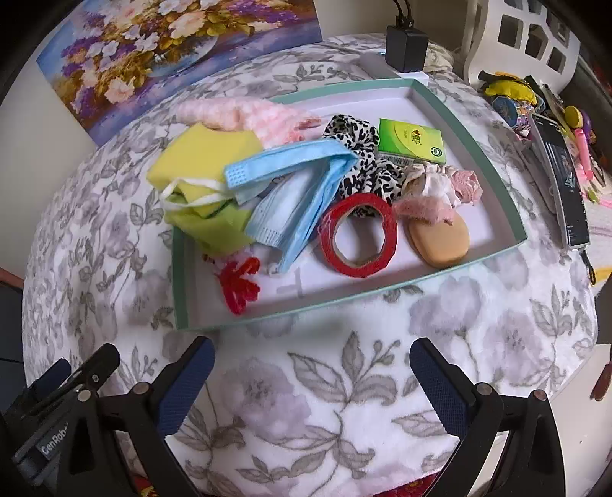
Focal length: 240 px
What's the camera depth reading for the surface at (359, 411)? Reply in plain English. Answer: Depth: 147 mm.
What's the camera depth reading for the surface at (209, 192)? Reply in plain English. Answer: Depth: 145 mm.
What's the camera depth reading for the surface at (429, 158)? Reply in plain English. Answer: Depth: 169 mm.
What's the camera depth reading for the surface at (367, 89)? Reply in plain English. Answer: Depth: 216 mm.
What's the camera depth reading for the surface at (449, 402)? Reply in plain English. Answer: Depth: 66 mm.
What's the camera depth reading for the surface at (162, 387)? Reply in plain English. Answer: Depth: 64 mm.
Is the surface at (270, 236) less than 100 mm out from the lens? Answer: Nope.
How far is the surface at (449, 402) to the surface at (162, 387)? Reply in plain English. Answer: It comes to 104 mm.
